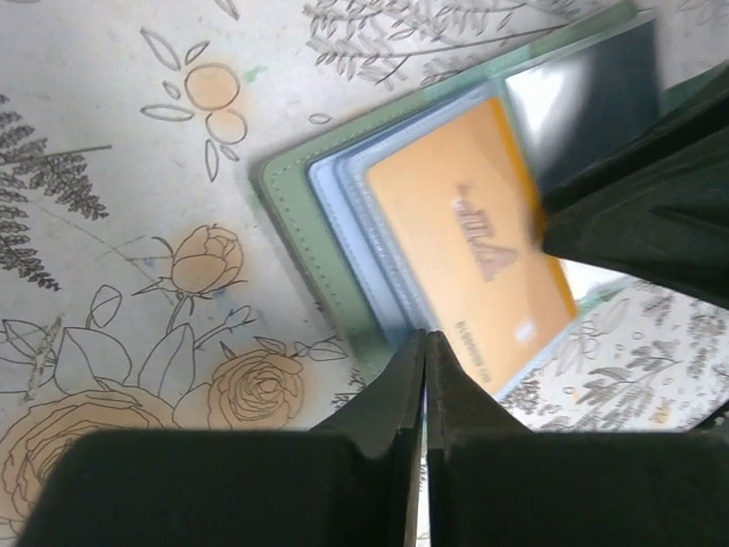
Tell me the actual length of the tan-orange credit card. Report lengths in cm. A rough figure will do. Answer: 8
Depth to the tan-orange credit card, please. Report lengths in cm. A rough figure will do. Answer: 15
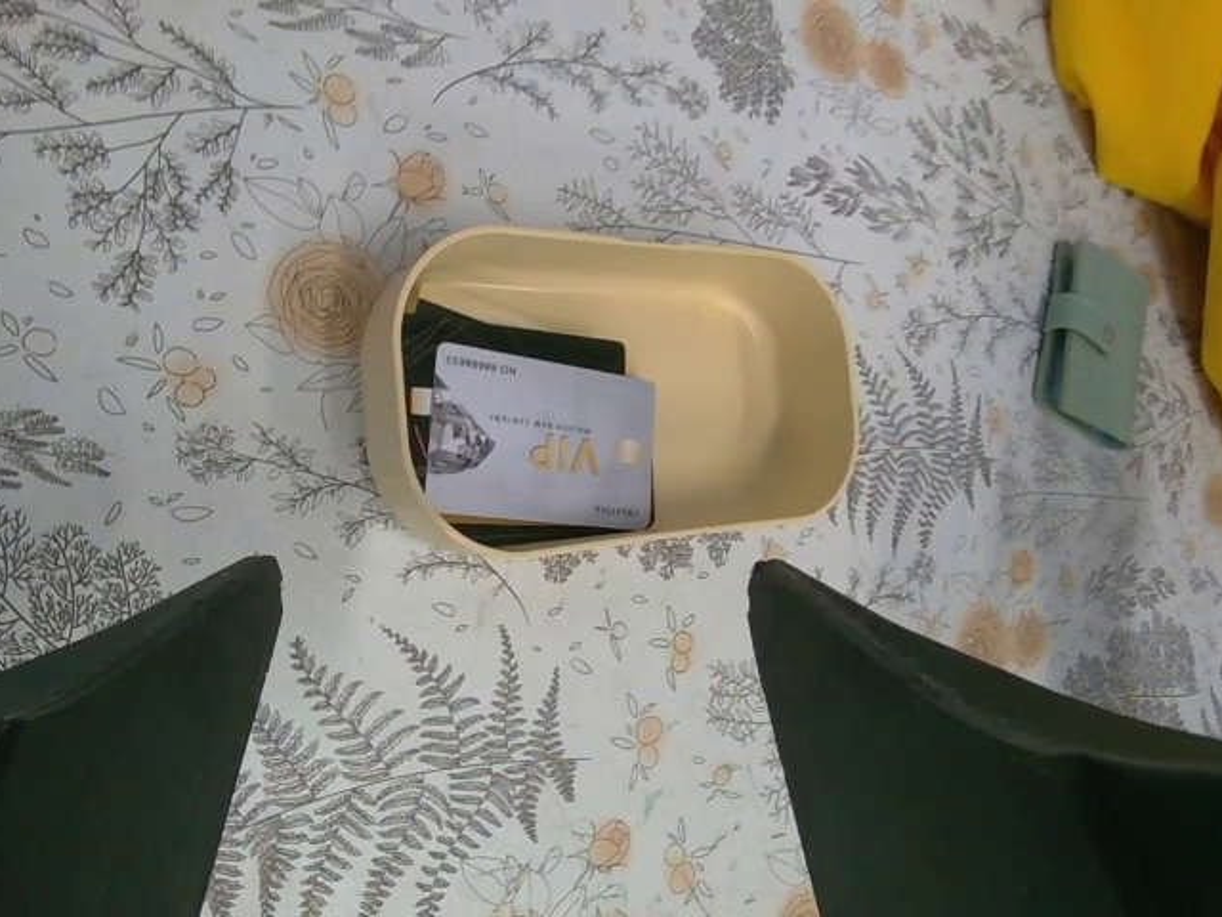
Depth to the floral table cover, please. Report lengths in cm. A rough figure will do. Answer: 23
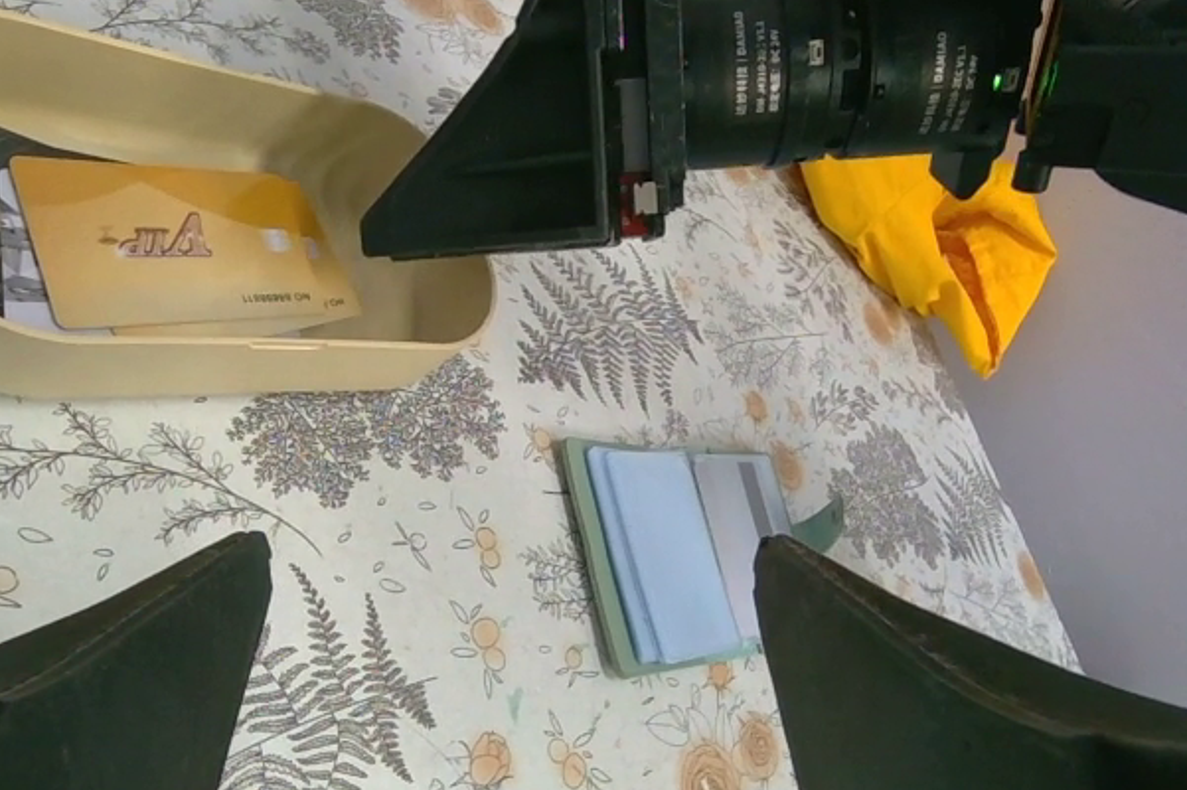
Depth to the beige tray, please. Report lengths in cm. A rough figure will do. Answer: 26
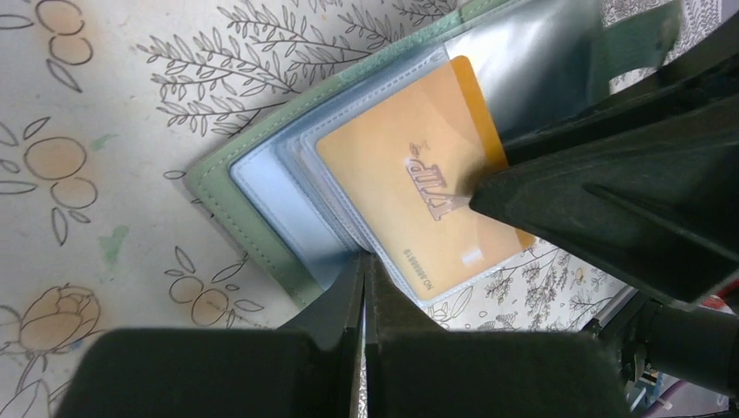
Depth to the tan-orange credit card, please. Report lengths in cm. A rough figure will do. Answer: 12
